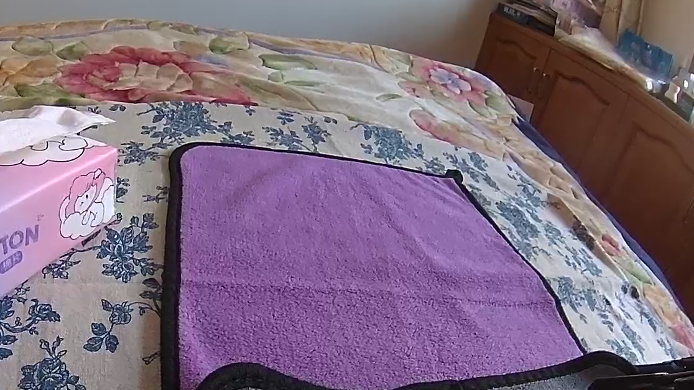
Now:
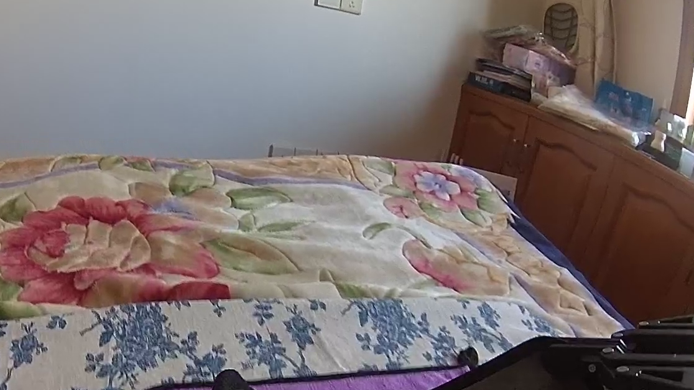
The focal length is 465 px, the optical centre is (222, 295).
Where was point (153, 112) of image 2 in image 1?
[192, 3]
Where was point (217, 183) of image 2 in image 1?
[252, 48]
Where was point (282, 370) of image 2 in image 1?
[298, 150]
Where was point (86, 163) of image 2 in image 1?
[135, 25]
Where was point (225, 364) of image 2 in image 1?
[253, 141]
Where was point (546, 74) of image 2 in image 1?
[572, 15]
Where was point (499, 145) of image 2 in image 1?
[520, 72]
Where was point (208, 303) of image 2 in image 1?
[241, 106]
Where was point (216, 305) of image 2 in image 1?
[247, 108]
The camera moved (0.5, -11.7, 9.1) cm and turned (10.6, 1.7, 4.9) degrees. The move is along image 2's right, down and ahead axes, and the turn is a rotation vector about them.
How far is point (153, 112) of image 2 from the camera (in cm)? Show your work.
In image 1: (192, 3)
Lens distortion: too large to triangulate
Estimated depth ~ 139.6 cm
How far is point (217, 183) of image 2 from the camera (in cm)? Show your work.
In image 1: (252, 48)
Lens distortion: too large to triangulate
Estimated depth ~ 70.0 cm
